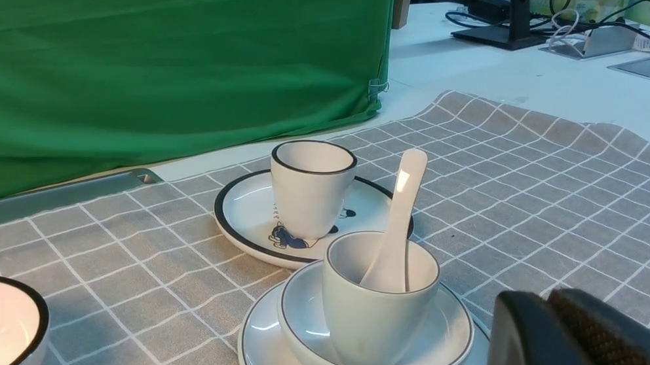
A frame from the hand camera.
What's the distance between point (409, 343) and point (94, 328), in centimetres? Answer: 22.4
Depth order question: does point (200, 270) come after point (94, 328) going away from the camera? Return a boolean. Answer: true
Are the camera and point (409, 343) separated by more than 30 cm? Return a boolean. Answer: true
